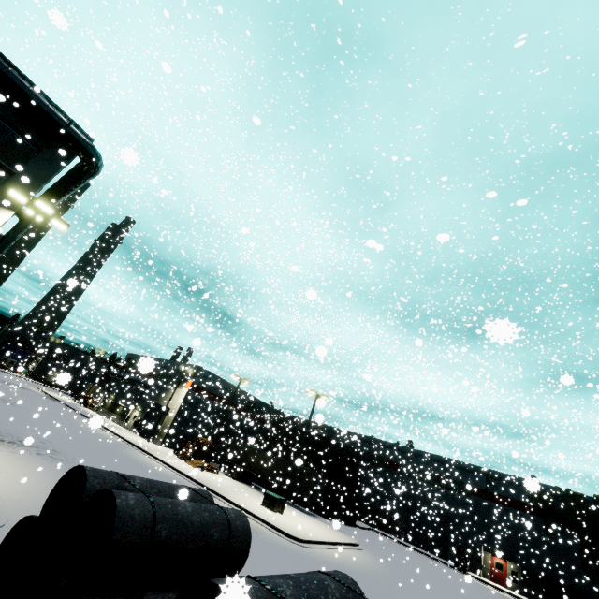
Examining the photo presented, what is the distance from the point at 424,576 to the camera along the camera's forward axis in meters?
23.3

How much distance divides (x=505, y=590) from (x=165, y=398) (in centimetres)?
4474

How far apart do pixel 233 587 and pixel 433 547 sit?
158ft

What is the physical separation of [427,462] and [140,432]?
132 ft

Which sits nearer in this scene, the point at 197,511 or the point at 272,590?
the point at 272,590

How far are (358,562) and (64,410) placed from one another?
3951 cm

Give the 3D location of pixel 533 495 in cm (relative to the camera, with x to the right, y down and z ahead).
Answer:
(2649, 2224, 3397)

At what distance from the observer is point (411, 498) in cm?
3975

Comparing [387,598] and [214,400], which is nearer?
[387,598]

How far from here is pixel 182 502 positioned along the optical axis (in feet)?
13.4

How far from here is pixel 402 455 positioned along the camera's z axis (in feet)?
141

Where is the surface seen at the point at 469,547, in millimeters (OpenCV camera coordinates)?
(19479, 28495, 34344)

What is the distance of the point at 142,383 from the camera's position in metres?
46.9

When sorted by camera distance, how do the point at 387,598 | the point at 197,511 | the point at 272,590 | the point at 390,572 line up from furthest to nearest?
the point at 390,572 > the point at 387,598 > the point at 197,511 > the point at 272,590

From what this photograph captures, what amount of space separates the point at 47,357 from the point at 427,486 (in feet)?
301

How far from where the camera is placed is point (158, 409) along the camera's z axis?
43250mm

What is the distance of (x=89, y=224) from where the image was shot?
7.02 m

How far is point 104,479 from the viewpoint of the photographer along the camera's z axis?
3.94 m

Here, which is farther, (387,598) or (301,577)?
(387,598)

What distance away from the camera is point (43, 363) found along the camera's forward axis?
71.1 metres

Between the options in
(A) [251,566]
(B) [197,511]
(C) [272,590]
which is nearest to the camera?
(C) [272,590]

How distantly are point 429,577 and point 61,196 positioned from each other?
1513 inches

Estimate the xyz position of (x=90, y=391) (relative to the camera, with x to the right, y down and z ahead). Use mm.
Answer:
(-43238, 19056, 61906)
